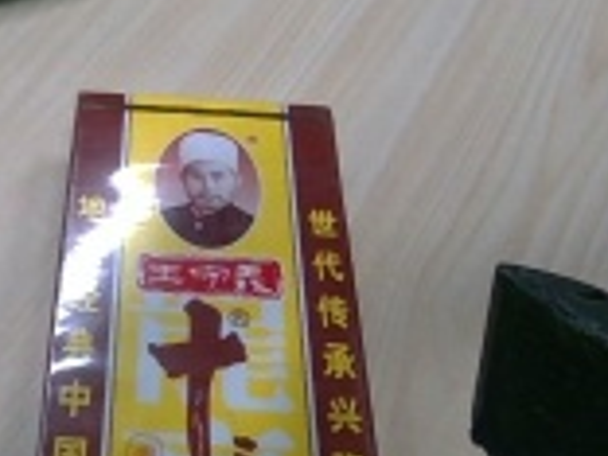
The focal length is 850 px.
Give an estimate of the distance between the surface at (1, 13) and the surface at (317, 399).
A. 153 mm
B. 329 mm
A
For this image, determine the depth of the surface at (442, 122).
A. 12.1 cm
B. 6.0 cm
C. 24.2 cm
C
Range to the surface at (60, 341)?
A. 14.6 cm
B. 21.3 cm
A
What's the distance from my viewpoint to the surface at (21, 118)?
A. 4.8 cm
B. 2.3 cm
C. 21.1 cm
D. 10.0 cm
C
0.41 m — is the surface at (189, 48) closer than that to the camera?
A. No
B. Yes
B
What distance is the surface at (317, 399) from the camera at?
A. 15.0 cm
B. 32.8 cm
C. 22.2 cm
A
